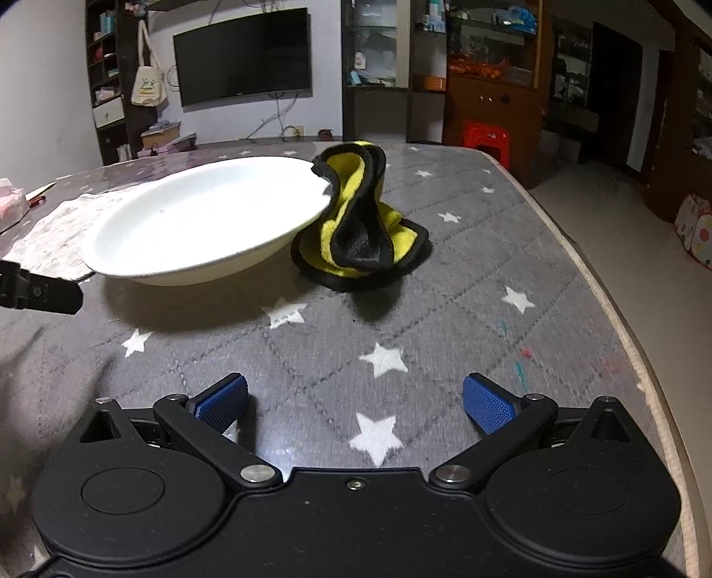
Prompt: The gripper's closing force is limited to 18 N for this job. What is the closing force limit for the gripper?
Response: 18 N

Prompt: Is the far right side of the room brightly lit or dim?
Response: Fairly dim

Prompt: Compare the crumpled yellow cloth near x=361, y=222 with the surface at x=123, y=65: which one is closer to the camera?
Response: The crumpled yellow cloth near x=361, y=222

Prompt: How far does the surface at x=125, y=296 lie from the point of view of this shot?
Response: 19.3 cm

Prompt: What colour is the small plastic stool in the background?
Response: Red

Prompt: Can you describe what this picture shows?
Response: A two-fingered gripper faces a table with a grey star-patterned cover, on which there are a white dish and a crumpled yellow and black cloth, with a wall-mounted TV and cabinets in the room behind.

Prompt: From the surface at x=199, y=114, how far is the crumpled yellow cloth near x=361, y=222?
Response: 249.4 cm

